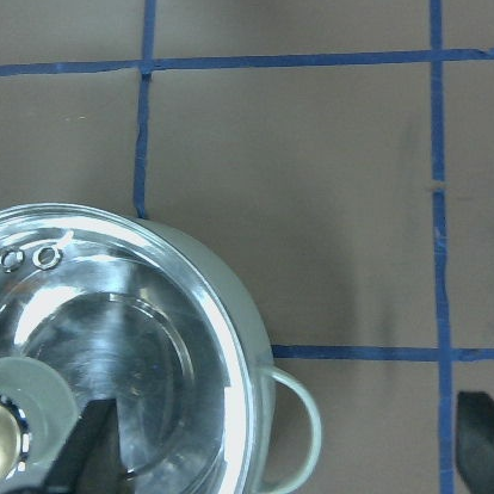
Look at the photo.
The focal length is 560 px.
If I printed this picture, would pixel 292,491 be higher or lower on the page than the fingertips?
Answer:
lower
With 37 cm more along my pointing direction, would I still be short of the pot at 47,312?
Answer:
no
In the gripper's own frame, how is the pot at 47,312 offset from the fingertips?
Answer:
15.7 cm to the left; 4.7 cm down; 24.6 cm forward
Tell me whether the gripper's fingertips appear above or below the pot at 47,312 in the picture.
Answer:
below
